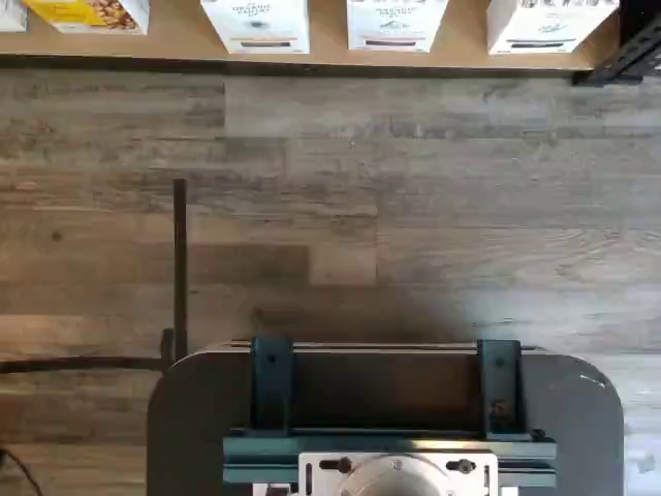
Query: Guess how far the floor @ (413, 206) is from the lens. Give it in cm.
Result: around 99.0 centimeters
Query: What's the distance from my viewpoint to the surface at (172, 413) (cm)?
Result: around 62.3 centimeters
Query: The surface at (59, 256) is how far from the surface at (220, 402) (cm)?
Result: around 52.5 centimeters
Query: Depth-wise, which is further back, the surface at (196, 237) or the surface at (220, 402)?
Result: the surface at (196, 237)
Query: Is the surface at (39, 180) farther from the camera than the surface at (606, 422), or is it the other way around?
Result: the surface at (39, 180)
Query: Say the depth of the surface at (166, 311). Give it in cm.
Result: around 99.9 centimeters
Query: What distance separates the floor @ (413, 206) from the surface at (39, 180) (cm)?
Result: around 60.0 centimeters
